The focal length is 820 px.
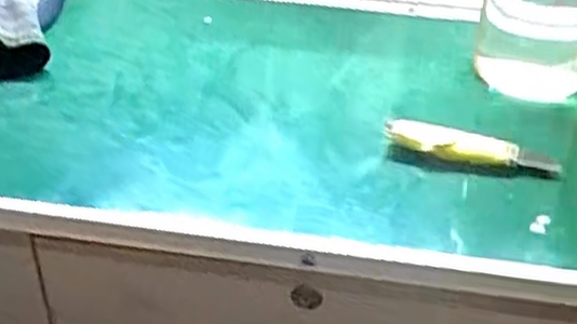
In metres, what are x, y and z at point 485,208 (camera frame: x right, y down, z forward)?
(0.123, 0.029, 0.511)

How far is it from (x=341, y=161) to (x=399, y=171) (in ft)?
0.134

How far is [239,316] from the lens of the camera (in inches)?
21.94

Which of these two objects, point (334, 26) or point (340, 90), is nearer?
point (340, 90)

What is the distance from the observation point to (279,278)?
1.727ft

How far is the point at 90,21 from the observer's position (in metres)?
0.736

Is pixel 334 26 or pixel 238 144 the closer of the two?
pixel 238 144

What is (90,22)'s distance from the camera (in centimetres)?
73.6

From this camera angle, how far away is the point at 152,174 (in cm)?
54.6

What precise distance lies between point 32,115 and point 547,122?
369mm

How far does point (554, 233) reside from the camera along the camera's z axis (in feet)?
1.595

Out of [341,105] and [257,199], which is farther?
[341,105]

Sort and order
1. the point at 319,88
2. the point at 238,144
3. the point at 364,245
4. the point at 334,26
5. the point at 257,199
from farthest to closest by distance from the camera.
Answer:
1. the point at 334,26
2. the point at 319,88
3. the point at 238,144
4. the point at 257,199
5. the point at 364,245

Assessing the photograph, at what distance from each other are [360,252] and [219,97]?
0.644 ft

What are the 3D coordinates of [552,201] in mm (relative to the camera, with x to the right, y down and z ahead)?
(165, 25, 511)

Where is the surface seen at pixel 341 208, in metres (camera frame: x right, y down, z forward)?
(0.034, 0.029, 0.514)

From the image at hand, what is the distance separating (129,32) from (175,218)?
0.257 m

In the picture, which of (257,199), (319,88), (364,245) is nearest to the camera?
(364,245)

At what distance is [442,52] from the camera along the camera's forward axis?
0.670 meters

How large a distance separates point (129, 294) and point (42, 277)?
65 millimetres

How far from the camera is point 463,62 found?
656 millimetres

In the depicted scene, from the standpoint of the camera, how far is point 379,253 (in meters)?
0.475

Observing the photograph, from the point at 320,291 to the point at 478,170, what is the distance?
12.9cm
